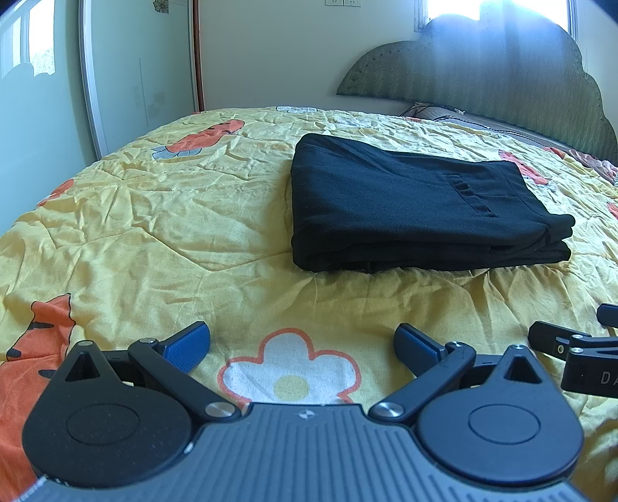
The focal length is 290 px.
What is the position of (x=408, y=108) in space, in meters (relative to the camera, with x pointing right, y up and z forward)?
(0.526, 0.768, 1.263)

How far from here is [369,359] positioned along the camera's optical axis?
0.448 ft

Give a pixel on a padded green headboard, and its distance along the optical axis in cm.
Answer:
(501,89), 106.7 cm

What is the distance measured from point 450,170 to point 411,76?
1.25 meters

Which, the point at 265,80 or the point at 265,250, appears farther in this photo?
the point at 265,80

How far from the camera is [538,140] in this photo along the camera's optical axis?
1.07 m

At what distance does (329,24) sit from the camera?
1.08 m

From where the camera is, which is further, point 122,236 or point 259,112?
point 259,112

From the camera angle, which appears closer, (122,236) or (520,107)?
(122,236)

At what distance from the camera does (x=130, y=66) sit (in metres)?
0.79

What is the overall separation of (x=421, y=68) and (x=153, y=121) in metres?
1.30

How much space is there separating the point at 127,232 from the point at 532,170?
2.161ft

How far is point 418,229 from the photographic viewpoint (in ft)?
0.56

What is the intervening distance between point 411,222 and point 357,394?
112 mm

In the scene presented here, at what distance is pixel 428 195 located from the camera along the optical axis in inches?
8.87

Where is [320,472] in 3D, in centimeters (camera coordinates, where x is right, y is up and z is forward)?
(0.3, -3.9, 4.2)

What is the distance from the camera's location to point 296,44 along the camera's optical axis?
1167mm

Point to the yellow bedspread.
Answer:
[155,232]

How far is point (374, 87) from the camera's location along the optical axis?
1.23 meters
